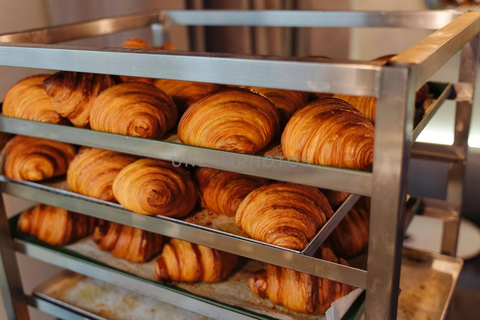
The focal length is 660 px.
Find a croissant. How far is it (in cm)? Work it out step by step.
Pixel: (299, 287)
Endpoints: (248, 283), (352, 289)
Apparent size = sqrt((352 - 248)^2 + (289 - 283)^2) = 104 px
Physical size ≈ 13.5 cm
Distance from the camera = focal length * physical size / apparent size = 660 * 13.5 / 104 = 85.7 cm
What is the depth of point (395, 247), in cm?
67.5
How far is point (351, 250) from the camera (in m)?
0.93
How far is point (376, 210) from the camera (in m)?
0.67
